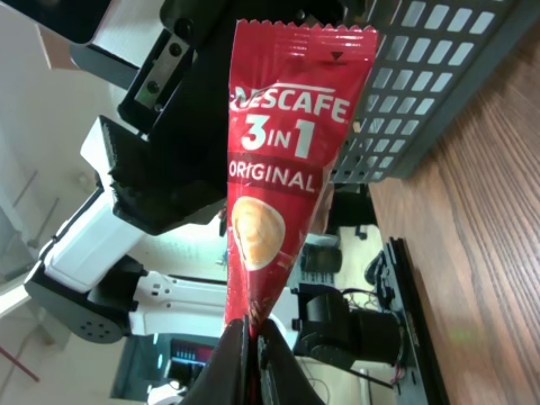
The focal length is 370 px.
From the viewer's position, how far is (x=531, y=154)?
0.335m

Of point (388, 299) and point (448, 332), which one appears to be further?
point (388, 299)

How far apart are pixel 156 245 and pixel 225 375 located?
3.846 m

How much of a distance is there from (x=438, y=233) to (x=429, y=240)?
22 millimetres

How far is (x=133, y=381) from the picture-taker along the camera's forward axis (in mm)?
3503

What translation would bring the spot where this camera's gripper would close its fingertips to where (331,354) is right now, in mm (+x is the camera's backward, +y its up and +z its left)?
(-328, -141, -75)

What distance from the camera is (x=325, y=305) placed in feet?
1.452

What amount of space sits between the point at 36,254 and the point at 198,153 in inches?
135.81

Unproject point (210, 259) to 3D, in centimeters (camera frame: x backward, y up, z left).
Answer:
(-371.4, -58.1, 60.8)

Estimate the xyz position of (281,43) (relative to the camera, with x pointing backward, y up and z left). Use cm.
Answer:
(-9.4, 4.1, -0.3)

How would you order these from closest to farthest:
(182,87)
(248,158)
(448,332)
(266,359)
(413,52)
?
(266,359) → (248,158) → (182,87) → (413,52) → (448,332)

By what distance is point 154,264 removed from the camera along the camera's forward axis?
3783mm

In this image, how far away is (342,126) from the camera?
0.092m

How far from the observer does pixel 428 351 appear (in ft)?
1.432

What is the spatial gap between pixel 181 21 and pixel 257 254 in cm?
11.5

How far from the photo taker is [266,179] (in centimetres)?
9.1

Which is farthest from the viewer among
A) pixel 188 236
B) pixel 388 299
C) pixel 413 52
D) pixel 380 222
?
pixel 188 236

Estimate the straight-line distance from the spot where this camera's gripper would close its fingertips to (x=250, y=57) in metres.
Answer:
0.073

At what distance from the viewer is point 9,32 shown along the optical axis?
83.96 inches

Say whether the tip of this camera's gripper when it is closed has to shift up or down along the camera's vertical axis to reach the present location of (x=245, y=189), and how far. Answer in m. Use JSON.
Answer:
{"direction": "up", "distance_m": 0.038}

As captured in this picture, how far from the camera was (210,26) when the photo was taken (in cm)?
15.5

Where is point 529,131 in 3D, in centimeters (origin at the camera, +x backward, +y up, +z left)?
(-34.0, 6.5, -23.5)

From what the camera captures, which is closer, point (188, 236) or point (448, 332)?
point (448, 332)

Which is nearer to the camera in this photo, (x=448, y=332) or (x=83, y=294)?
(x=83, y=294)

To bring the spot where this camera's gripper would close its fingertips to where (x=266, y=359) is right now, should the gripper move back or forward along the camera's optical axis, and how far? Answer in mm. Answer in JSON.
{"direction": "back", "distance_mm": 25}

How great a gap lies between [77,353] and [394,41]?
404.3cm
